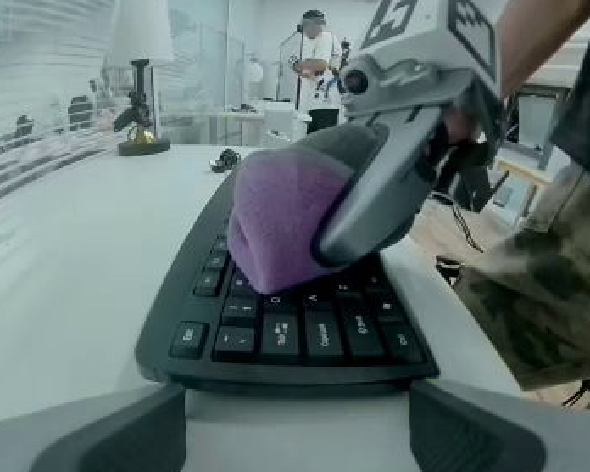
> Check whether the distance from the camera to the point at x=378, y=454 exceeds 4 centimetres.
yep
